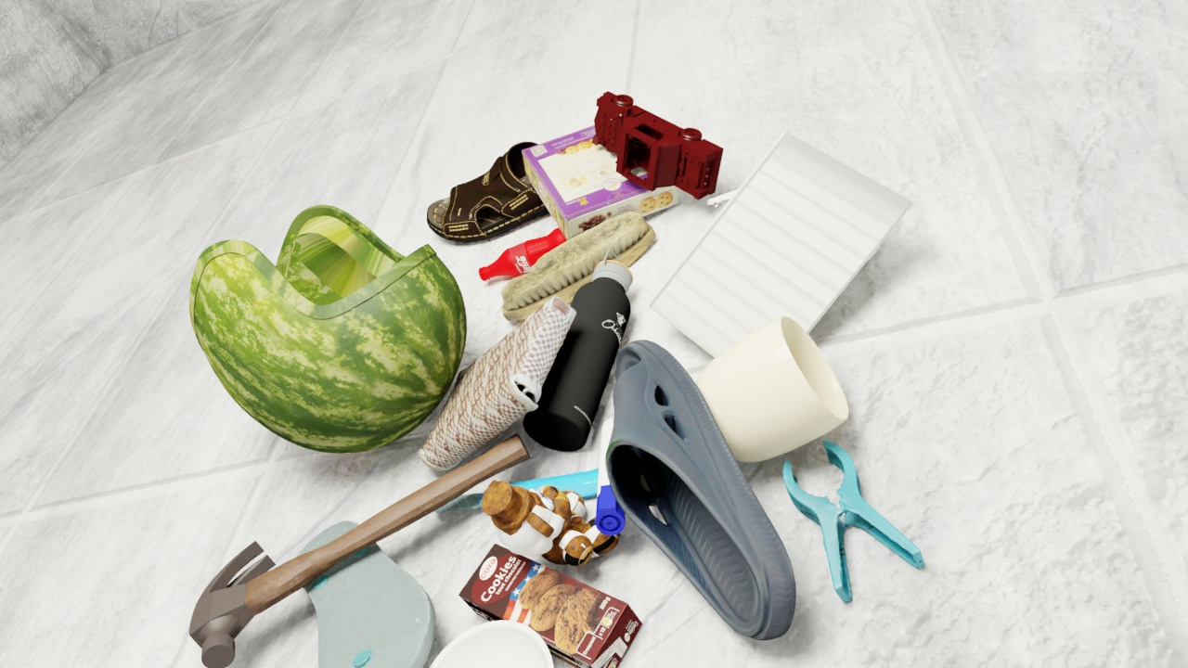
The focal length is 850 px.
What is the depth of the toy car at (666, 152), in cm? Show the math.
Edges: (594, 120), (717, 181)
Real size parallel to the image plane ~ 15.3 cm
Size in pixels = sqrt((717 - 594)**2 + (181 - 120)**2) = 137 px
Depth = focal length * real size / size in pixels = 850 * 15.3 / 137 = 94.9 cm
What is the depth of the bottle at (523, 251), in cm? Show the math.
Edges: (480, 277), (566, 238)
Real size parallel to the image plane ~ 11.3 cm
Size in pixels = sqrt((566 - 480)**2 + (277 - 238)**2) = 94 px
Depth = focal length * real size / size in pixels = 850 * 11.3 / 94 = 102.2 cm
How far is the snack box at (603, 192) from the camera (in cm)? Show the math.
Edges: (562, 232), (683, 191)
Real size parallel to the image plane ~ 15.1 cm
Size in pixels = sqrt((683 - 562)**2 + (232 - 191)**2) = 128 px
Depth = focal length * real size / size in pixels = 850 * 15.1 / 128 = 100.3 cm
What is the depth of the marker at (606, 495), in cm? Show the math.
Edges: (610, 417), (610, 535)
Real size parallel to the image plane ~ 9.9 cm
Size in pixels = 535 - 417 = 118 px
Depth = focal length * real size / size in pixels = 850 * 9.9 / 118 = 71.3 cm
